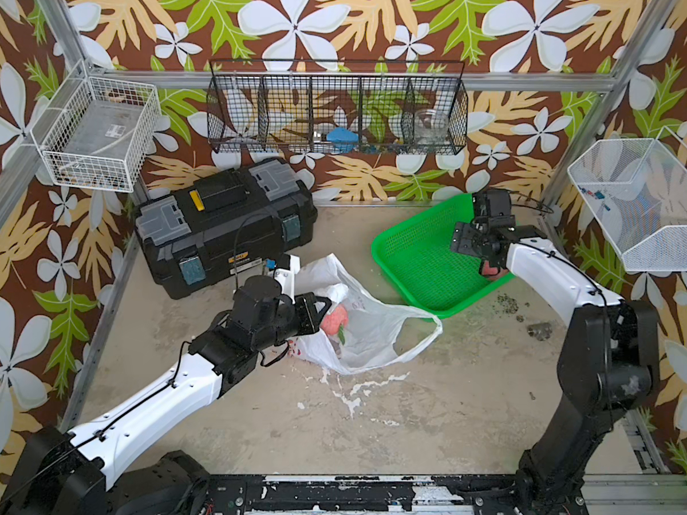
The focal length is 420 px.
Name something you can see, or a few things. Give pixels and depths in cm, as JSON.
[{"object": "black base rail", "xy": [488, 500], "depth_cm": 75.5}, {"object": "blue object in rear basket", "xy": [343, 139], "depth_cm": 96.1}, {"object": "black wire basket", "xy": [291, 106], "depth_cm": 99.5}, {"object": "black tool case", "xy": [192, 240], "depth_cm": 92.0}]
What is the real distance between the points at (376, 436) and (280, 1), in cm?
88.7
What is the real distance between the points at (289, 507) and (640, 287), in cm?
84.1
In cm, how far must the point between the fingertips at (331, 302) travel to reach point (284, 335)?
14.0
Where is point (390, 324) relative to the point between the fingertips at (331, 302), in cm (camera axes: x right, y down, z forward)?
12.7, 6.0, 9.9
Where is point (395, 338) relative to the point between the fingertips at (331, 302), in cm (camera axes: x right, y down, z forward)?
13.6, 8.6, 7.9
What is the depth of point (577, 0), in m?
0.836
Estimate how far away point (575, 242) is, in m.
1.135
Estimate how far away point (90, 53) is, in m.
0.919
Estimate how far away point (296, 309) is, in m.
0.708
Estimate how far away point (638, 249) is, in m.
0.700
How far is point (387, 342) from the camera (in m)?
0.874
